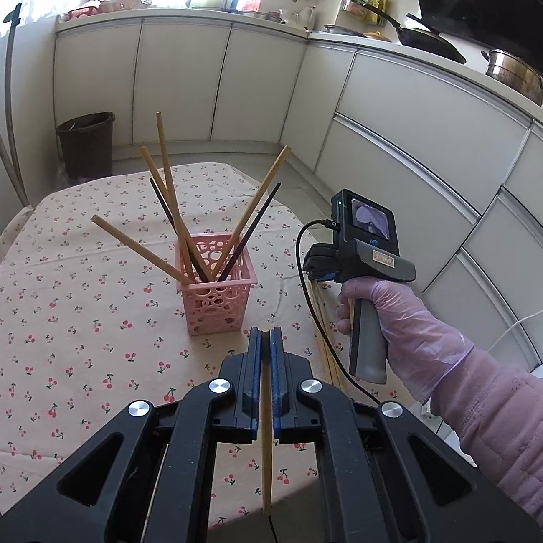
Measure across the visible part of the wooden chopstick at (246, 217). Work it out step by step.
Actual size ≈ 16.9 cm
Opposite edges: (213, 276), (287, 145)
Apparent size = √((287 − 213)² + (276 − 145)²) = 150 px
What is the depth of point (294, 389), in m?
0.077
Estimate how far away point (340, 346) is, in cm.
33.3
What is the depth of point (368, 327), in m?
0.229
